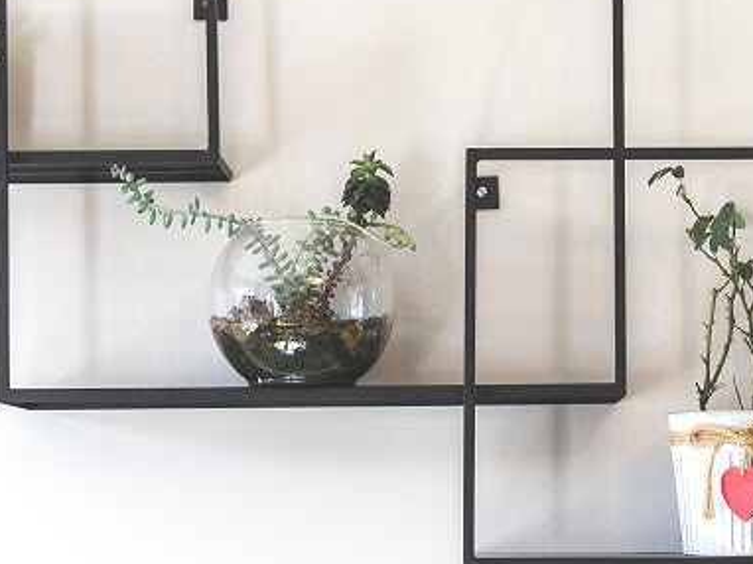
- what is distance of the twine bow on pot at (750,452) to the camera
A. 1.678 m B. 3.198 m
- A. 1.678 m
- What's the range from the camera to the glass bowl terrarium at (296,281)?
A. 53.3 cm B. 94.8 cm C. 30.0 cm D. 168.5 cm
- D. 168.5 cm
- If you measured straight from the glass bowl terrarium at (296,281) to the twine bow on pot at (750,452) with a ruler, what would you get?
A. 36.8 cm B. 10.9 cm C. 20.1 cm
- A. 36.8 cm
